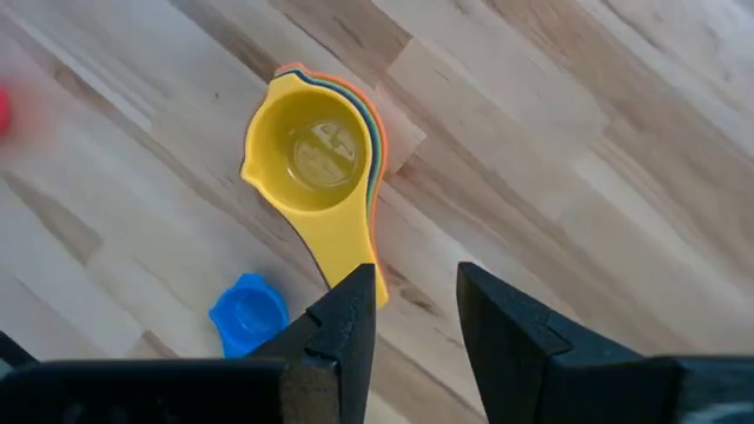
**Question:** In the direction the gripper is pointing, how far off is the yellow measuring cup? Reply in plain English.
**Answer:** Around 15.2 cm to go.

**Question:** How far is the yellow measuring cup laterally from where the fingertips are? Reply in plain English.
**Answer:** My estimate is 6.1 cm to the left.

